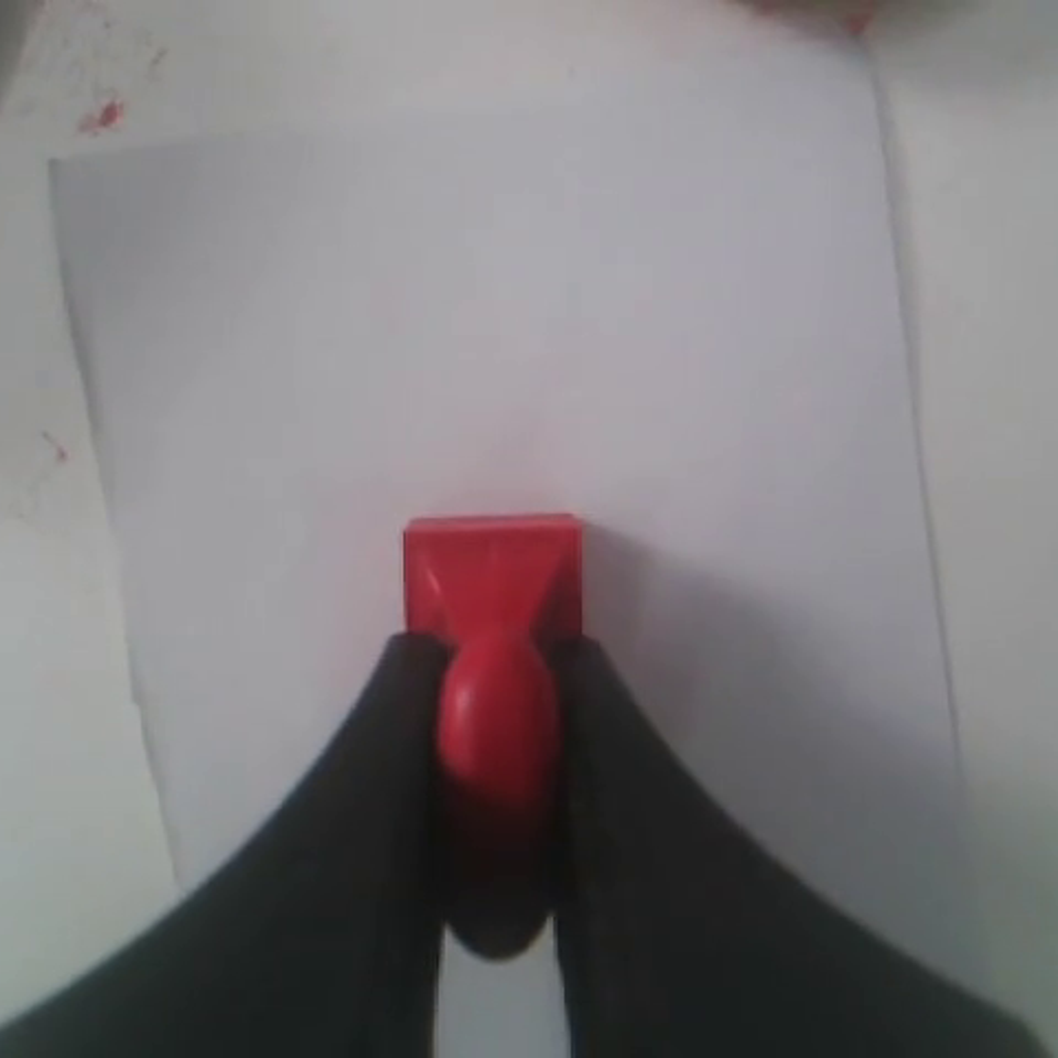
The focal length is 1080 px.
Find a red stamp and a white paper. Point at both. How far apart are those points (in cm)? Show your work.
Red stamp: pixel (490, 578), depth ≈ 11.7 cm
White paper: pixel (494, 331), depth ≈ 13.5 cm
Offset across the image ≈ 2.9 cm
Depth offset = 13.5 − 11.7 = 1.8 cm
Straight-line distance = √(offset across the image² + depth offset²) = √(2.9² + 1.8²) = 3.4 cm
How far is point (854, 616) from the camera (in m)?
0.134
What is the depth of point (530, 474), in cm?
13.5
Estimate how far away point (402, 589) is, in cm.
13.7
